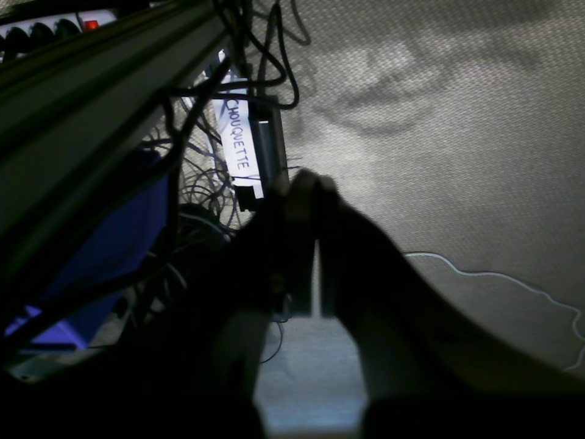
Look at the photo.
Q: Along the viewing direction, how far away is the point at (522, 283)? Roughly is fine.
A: Close to 38 inches.
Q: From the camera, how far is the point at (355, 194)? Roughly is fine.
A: I'd say 31 inches.
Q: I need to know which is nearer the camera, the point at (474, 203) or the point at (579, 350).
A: I'd say the point at (474, 203).
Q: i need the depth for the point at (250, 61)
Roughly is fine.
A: 23 inches or so.
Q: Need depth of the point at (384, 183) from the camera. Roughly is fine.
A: Roughly 30 inches.
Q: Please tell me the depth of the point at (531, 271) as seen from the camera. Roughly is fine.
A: Somewhere near 36 inches.
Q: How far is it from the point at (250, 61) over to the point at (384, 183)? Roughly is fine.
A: Approximately 15 inches.
